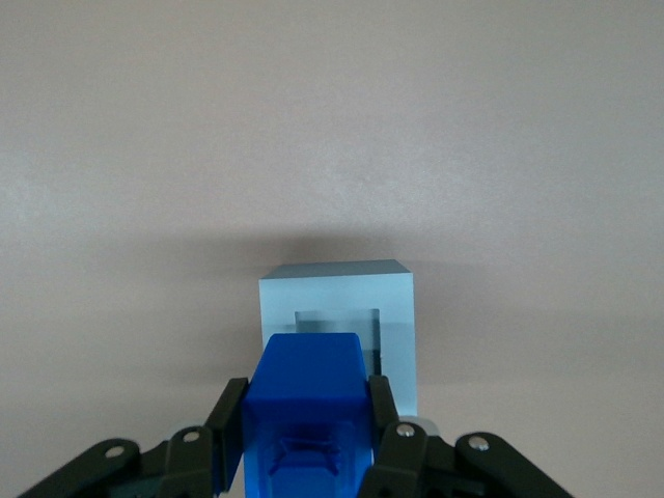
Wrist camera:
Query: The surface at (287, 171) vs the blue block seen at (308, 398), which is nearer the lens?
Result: The blue block seen at (308, 398), it seems.
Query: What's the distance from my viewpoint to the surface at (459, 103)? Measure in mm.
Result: It's roughly 302 millimeters from the lens.
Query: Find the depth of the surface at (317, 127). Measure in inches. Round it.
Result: 12 inches, roughly.
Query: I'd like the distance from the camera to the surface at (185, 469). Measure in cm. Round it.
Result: About 9 centimeters from the camera.
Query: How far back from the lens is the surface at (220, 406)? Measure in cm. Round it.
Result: It's about 13 centimeters away.
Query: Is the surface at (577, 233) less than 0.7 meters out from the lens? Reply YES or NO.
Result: YES
